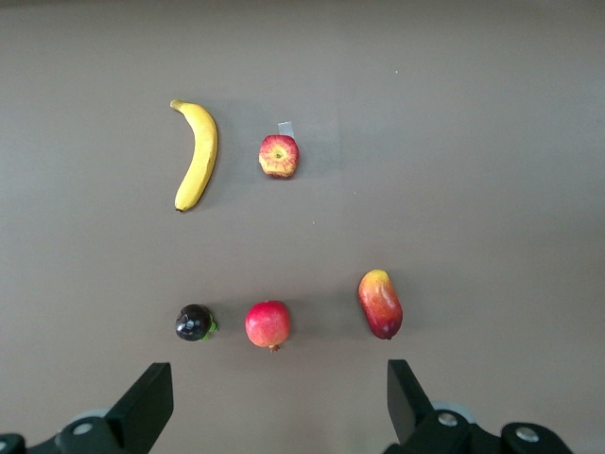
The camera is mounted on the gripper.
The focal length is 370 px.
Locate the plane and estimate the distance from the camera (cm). The camera can't see the plane from here.
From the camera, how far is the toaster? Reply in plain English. I can't spot any toaster.
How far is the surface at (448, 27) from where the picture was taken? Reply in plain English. About 61.7 centimetres.
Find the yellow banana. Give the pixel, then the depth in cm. (197, 156), 61.8 centimetres
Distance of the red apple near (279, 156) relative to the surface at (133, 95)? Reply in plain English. Roughly 28.9 centimetres.
